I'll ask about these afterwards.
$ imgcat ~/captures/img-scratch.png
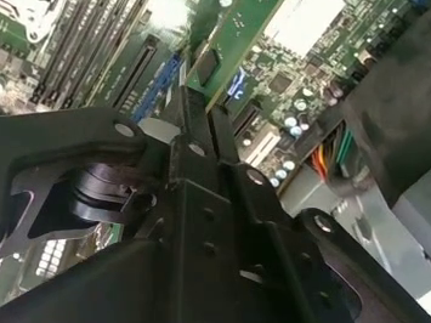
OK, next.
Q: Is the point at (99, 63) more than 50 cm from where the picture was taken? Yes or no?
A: No.
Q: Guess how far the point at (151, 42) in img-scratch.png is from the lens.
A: 30 cm.
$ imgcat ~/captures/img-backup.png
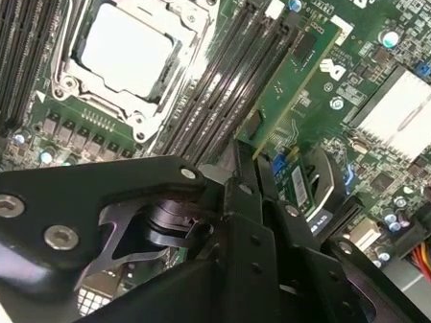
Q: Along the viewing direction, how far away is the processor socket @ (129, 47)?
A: 22 cm.
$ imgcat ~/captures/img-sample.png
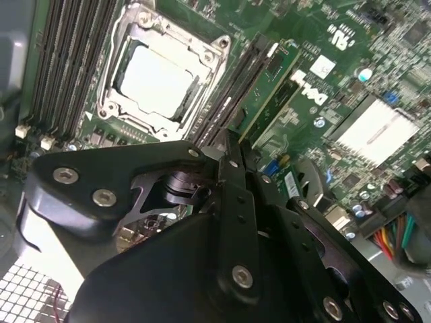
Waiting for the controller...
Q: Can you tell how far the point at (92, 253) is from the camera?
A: 7 cm.
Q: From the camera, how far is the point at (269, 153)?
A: 22 cm.
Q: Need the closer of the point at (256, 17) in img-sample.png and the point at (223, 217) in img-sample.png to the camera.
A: The point at (223, 217) in img-sample.png.
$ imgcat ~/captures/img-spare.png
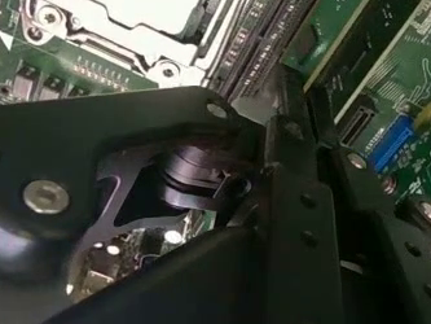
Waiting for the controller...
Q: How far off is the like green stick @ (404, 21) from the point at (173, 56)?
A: 8 cm.
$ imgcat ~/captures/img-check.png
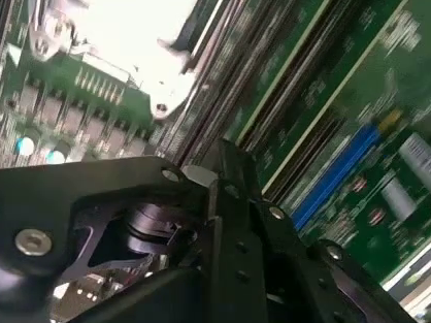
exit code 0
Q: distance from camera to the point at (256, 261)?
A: 9 cm.
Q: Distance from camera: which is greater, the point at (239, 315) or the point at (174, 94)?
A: The point at (174, 94).
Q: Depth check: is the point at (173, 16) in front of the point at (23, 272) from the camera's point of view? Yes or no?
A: No.
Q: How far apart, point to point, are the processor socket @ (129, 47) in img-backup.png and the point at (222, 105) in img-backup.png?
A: 6 cm.
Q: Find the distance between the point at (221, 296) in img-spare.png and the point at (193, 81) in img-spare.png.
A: 13 cm.
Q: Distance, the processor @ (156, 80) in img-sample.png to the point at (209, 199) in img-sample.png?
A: 12 cm.
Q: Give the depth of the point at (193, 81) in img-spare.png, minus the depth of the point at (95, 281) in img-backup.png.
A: -9 cm.
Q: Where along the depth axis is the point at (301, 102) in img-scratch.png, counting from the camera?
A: 33 cm.
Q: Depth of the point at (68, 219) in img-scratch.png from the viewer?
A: 11 cm.
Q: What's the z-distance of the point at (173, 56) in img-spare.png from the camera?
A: 19 cm.
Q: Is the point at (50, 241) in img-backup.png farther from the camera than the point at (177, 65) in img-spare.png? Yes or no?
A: No.
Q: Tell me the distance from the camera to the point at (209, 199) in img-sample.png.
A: 11 cm.
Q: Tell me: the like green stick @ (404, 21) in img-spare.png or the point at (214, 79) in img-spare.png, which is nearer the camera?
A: The like green stick @ (404, 21) in img-spare.png.
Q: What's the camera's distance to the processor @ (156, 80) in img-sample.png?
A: 19 cm.
